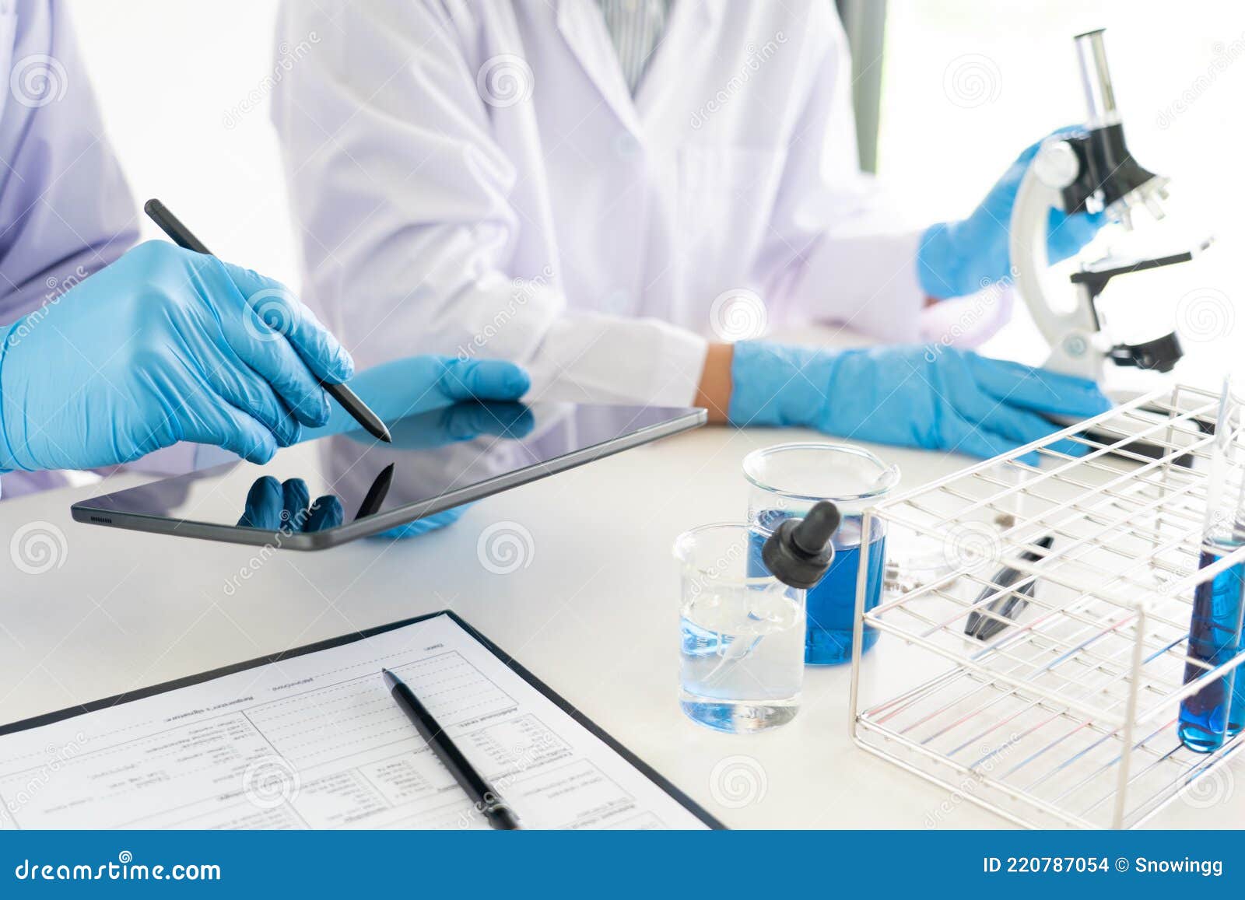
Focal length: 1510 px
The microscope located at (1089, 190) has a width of 10.2 centimeters.
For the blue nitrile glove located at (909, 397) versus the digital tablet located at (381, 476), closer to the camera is the digital tablet.
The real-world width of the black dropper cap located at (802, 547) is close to 2.3 centimeters.
